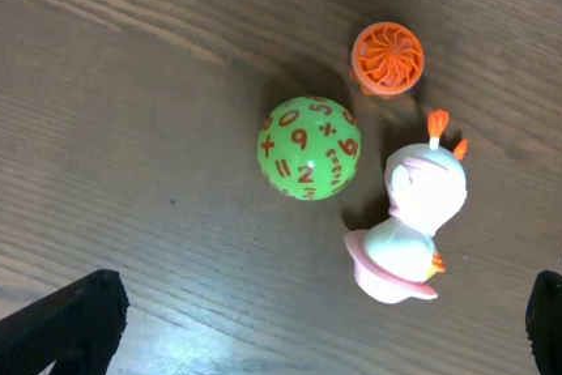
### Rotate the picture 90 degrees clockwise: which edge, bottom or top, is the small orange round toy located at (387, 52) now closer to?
Bottom.

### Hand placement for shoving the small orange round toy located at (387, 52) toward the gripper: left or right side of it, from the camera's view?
Right.

